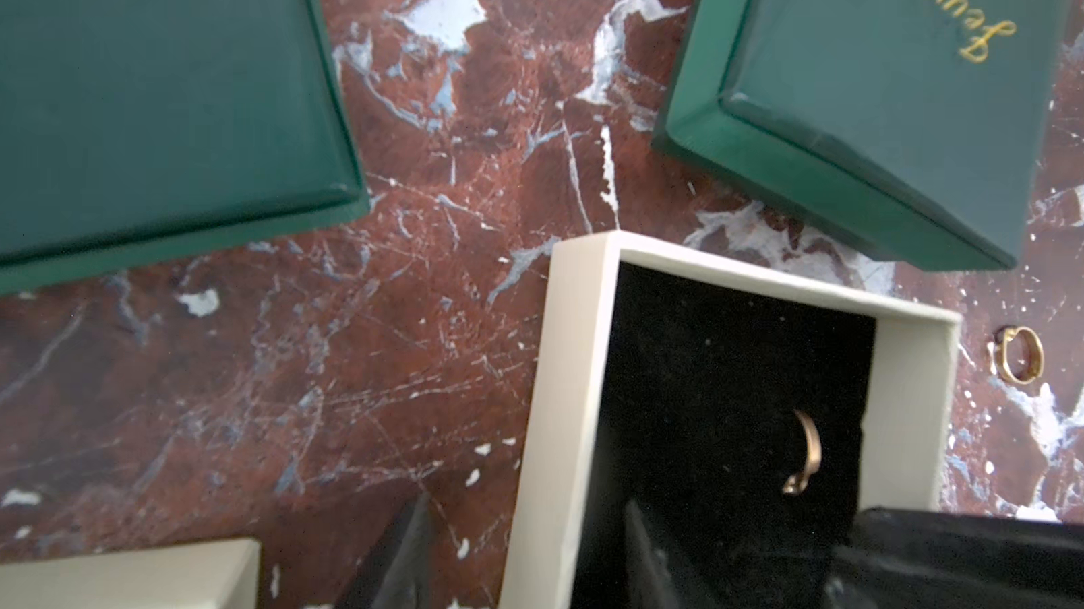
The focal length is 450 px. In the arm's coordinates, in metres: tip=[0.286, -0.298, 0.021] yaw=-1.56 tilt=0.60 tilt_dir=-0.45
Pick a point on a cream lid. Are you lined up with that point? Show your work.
Cream lid: pixel (63, 607)
Going straight down, the gripper lands at: (531, 525)
Offset right in the picture ≈ -0.078 m
Offset up in the picture ≈ -0.002 m
Picture right, in the arm's axes = (cos(yaw), sin(yaw)) = (cos(-1.56), sin(-1.56)) = (0.011, -1.000)
Picture up, in the arm's axes = (-sin(yaw), cos(yaw)) = (1.000, 0.011)
Move = offset right · picture right + offset up · picture up = -0.078 · (0.011, -1.000) + (-0.002) · (1.000, 0.011) = (-0.003, 0.078) m
New position = tip + move = (0.286, -0.298) + (-0.003, 0.078) = (0.283, -0.220) m
Length of the move = √((-0.003)² + 0.078²) = 0.078 m
Lined up (within 0.02 m)? 0.078 ≥ 0.02, so no
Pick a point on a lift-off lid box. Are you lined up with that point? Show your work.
Lift-off lid box: pixel (576, 397)
Going straight down, the gripper lands at: (531, 525)
Offset right in the picture ≈ 0.002 m
Offset up in the picture ≈ 0.028 m
Picture right, in the arm's axes = (cos(yaw), sin(yaw)) = (cos(-1.56), sin(-1.56)) = (0.011, -1.000)
Picture up, in the arm's axes = (-sin(yaw), cos(yaw)) = (1.000, 0.011)
Move = offset right · picture right + offset up · picture up = 0.002 · (0.011, -1.000) + 0.028 · (1.000, 0.011) = (0.028, -0.002) m
New position = tip + move = (0.286, -0.298) + (0.028, -0.002) = (0.314, -0.300) m
Length of the move = √(0.028² + (-0.002)²) = 0.028 m
Lined up (within 0.02 m)? 0.028 ≥ 0.02, so no
